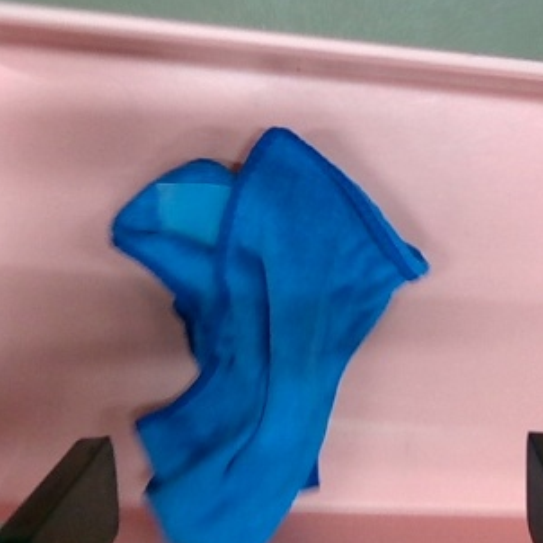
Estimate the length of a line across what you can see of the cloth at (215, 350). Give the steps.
True size ≈ 16.9 cm
Edges: (147, 485), (318, 152)
Size in the image = √((318 - 147)² + (485 - 152)²) = 374 px
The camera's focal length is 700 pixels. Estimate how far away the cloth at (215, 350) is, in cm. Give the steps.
Distance = focal length × true size / size in the image = 700 × 16.9 / 374 = 31.6 cm
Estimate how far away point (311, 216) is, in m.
0.29
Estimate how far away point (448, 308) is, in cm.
33.4
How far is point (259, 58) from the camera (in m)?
0.30
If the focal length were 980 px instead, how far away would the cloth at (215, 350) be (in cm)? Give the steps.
Distance = focal length × true size / size in the image = 980 × 16.9 / 374 = 44.3 cm
